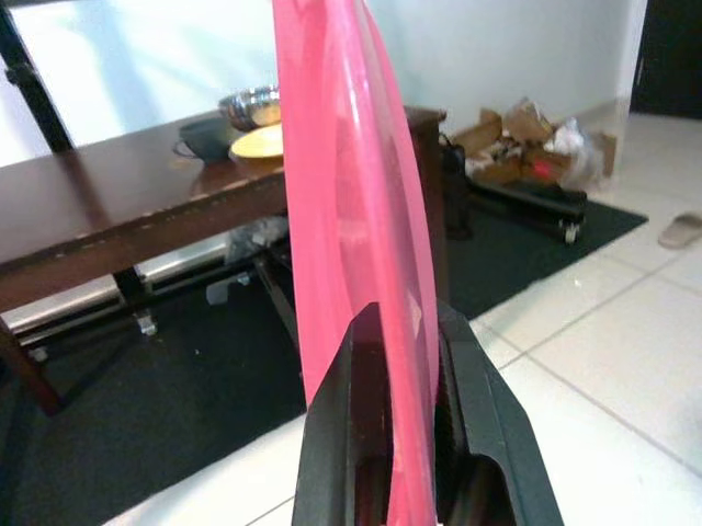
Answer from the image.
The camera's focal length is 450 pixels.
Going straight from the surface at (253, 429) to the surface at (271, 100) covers 70.9 cm.
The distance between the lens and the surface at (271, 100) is 83.0 cm.
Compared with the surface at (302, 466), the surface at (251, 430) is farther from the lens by 93.5 cm.
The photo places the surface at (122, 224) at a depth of 56.1 cm.
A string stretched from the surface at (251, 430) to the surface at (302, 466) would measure 102.7 cm.
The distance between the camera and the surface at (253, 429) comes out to 100.2 cm.
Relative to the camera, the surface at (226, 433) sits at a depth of 100.2 cm.
